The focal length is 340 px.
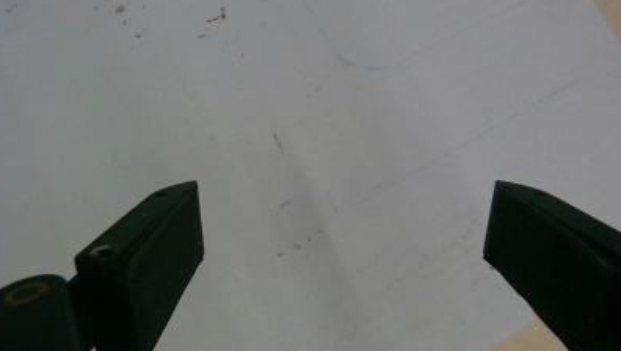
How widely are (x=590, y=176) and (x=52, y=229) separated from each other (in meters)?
0.356

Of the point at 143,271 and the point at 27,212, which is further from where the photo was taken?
the point at 27,212

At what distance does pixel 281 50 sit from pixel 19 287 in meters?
0.204

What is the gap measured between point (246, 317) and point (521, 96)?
0.240m

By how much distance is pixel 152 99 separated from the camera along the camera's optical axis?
0.221m

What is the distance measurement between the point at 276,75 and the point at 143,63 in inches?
3.45

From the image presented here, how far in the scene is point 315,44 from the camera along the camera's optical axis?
0.771 ft

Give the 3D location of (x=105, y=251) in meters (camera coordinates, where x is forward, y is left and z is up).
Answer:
(0.064, 0.039, -0.014)

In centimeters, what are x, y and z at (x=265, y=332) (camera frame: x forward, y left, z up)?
(20.6, 2.7, -9.6)

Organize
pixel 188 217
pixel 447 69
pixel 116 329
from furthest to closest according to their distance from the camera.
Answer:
pixel 447 69 → pixel 188 217 → pixel 116 329

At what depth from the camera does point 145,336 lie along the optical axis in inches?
2.67

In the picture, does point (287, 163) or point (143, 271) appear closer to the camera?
point (143, 271)

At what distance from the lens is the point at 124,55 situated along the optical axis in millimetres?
224

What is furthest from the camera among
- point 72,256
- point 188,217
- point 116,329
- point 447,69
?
point 447,69

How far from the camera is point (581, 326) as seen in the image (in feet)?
0.221

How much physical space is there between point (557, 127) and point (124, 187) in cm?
29.6

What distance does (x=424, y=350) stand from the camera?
8.33 inches

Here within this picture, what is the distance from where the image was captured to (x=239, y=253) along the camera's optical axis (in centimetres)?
21.1

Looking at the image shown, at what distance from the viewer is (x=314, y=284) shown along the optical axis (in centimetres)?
21.2

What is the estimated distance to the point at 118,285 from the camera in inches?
2.41

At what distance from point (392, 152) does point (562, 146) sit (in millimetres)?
123

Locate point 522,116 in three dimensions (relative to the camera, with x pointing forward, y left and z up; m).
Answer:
(0.239, -0.150, 0.042)

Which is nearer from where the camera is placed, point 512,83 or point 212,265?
point 212,265
